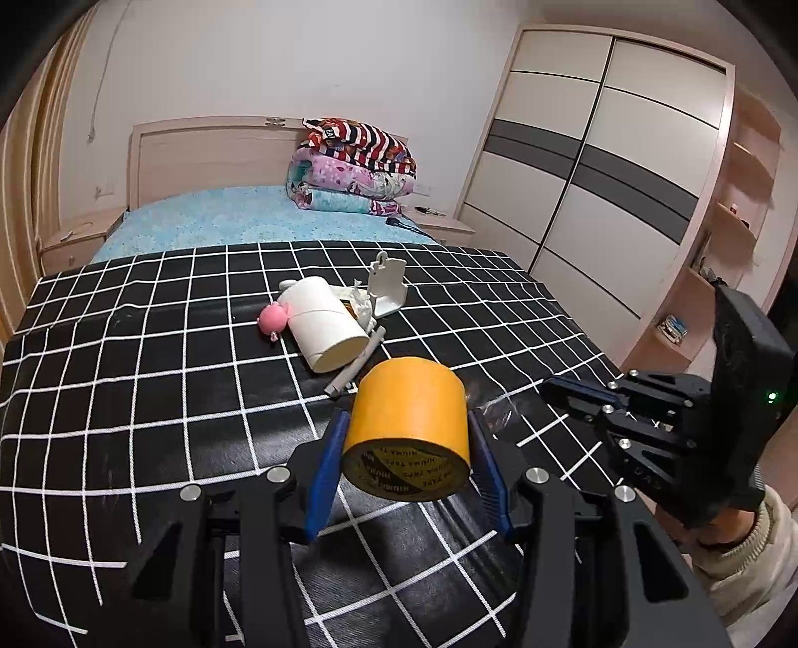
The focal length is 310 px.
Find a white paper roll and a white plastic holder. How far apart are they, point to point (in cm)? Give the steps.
White paper roll: at (328, 336), depth ≈ 24.6 cm
White plastic holder: at (386, 273), depth ≈ 33.5 cm
Difference in the image plane ≈ 8.2 cm
Depth difference = 33.5 − 24.6 = 8.9 cm
Distance = √(difference in the image plane² + depth difference²) = √(8.2² + 8.9²) = 12.1 cm
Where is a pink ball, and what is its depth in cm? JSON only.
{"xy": [273, 318], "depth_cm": 25.8}
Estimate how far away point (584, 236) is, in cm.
153.8
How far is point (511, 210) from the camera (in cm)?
194.3
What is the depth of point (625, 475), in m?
0.116
